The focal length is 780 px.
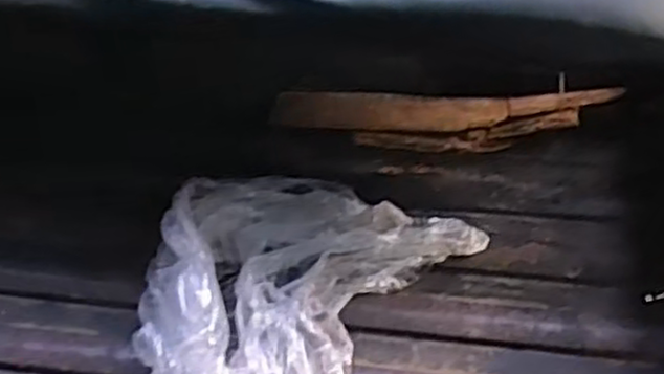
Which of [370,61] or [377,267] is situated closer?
[377,267]

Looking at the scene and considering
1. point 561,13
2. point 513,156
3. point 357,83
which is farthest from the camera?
point 357,83

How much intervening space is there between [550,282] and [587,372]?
0.133 m

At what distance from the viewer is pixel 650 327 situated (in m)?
0.969

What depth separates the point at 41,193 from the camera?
1.229 m

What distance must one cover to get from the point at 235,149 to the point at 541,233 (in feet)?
1.673

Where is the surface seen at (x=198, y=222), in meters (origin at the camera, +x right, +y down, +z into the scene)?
(-0.180, 0.049, 1.051)

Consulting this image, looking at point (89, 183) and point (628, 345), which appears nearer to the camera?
point (628, 345)

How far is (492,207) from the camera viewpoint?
3.651 ft

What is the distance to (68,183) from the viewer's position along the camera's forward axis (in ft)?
4.093

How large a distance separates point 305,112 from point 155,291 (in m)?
0.408

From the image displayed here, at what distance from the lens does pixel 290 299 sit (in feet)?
3.233

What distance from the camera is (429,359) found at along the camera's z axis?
95.9cm

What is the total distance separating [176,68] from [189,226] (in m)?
0.327

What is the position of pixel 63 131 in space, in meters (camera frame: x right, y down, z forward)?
(-0.431, -0.088, 1.254)

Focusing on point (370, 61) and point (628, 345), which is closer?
point (628, 345)

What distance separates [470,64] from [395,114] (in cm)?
13.6

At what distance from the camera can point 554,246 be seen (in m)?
1.047

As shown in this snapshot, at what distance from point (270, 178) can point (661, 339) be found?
0.557 meters

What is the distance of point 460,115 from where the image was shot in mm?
1206

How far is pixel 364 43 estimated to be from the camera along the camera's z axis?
1236mm

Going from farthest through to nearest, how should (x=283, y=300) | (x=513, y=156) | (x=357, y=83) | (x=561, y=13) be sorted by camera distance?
(x=357, y=83) → (x=513, y=156) → (x=283, y=300) → (x=561, y=13)

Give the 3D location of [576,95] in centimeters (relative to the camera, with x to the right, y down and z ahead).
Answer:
(36.2, -13.4, 116.7)
